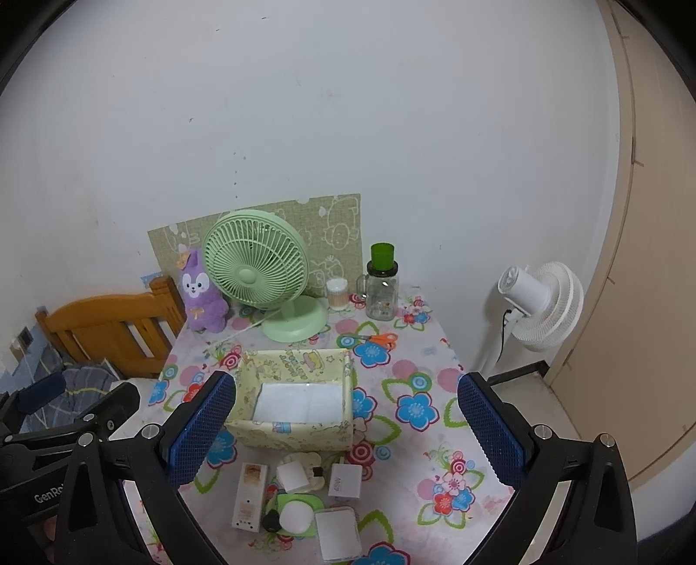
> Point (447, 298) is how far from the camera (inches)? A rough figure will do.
approx. 33 in
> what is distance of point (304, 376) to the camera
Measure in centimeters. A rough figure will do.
approx. 49 cm
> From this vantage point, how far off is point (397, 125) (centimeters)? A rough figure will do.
approx. 53 cm
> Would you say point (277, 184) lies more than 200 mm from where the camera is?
yes
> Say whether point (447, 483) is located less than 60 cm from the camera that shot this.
yes
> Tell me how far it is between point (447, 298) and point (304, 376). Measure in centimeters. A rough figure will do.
approx. 56 cm
